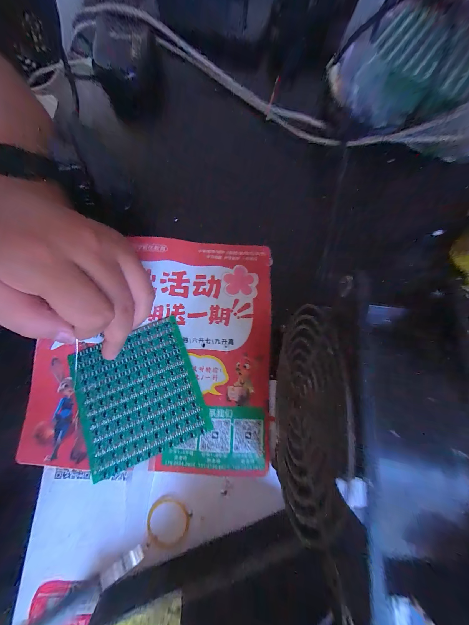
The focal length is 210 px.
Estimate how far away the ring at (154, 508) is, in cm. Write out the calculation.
Endpoints: (168, 494), (168, 549)
True size ~ 4.1 cm
Size in the image = 549 - 494 = 55 px
Distance from the camera = focal length * true size / size in the image = 210 * 4.1 / 55 = 15.7 cm
